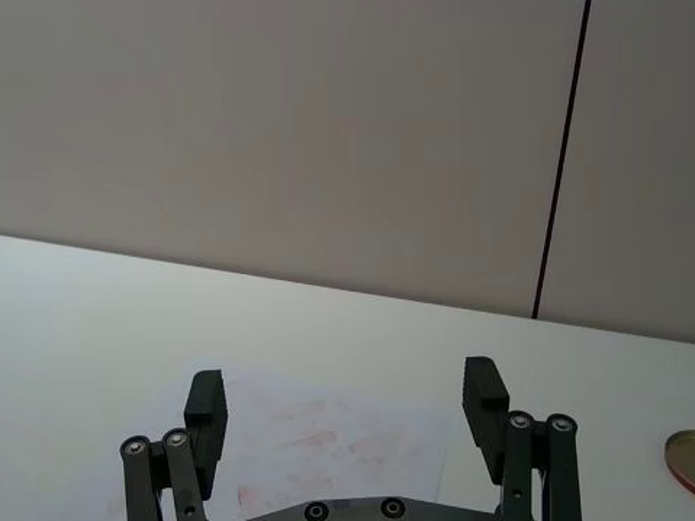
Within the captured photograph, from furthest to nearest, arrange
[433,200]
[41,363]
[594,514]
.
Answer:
[433,200] > [41,363] > [594,514]

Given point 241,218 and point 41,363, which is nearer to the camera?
point 41,363

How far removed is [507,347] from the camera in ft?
1.685

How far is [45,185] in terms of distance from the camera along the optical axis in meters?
0.656

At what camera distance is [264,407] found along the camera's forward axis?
423 millimetres

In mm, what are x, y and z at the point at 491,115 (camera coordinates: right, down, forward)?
(132, -134, 522)

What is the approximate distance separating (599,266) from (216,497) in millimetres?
396

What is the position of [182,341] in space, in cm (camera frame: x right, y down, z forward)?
(-14.2, 7.0, 49.0)

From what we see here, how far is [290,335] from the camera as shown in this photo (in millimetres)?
510

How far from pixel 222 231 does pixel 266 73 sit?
0.579 feet

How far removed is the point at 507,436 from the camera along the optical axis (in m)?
0.144

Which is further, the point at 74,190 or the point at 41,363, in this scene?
the point at 74,190

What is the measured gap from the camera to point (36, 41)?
59.1 cm

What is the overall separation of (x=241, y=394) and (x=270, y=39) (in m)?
0.335

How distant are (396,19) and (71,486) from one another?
0.450 meters

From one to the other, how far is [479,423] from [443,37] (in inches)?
17.11

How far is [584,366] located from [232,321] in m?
0.310

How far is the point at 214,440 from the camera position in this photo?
5.86 inches

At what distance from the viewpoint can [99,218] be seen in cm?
65.4

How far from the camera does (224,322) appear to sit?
52.0 cm

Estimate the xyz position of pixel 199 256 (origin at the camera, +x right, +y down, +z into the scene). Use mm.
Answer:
(-166, -5, 638)

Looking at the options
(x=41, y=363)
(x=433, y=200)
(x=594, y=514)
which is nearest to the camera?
(x=594, y=514)

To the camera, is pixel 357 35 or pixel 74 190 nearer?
pixel 357 35
